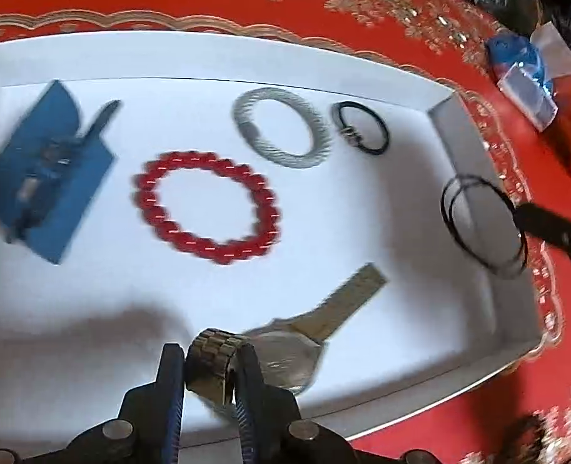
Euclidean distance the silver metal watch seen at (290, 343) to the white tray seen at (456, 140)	9.0 in
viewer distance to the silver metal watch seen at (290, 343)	6.9 in
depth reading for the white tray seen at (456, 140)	11.7 in
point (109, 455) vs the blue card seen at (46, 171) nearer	point (109, 455)
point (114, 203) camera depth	6.6 in
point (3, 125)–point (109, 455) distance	7.1 in
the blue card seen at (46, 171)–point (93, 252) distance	1.9 in
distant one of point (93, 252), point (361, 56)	point (361, 56)
